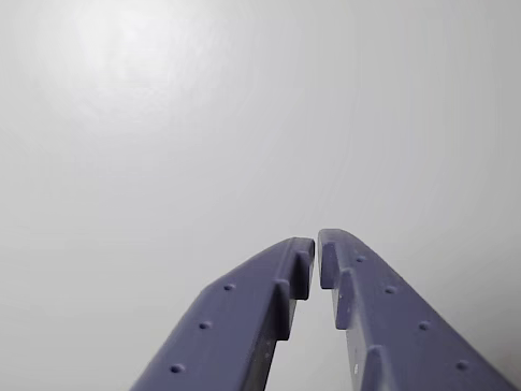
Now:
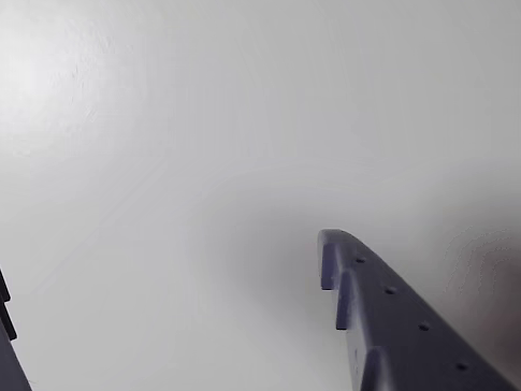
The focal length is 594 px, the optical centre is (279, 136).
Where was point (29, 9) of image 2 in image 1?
[300, 41]
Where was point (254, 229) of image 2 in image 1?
[397, 265]
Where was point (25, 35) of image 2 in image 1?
[290, 59]
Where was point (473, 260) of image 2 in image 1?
[515, 339]
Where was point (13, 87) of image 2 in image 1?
[266, 93]
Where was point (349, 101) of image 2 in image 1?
[489, 207]
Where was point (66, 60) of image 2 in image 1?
[317, 94]
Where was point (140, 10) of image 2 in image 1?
[384, 85]
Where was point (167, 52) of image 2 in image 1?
[391, 123]
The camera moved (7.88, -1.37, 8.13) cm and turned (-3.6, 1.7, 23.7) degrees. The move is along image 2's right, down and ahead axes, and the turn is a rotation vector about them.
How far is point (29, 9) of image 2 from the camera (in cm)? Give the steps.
Same point in image 1: (300, 41)
Lens distortion: too large to triangulate
Depth ≈ 21.4 cm
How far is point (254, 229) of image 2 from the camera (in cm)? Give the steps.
Same point in image 1: (397, 265)
Lens distortion: too large to triangulate
Depth ≈ 21.4 cm
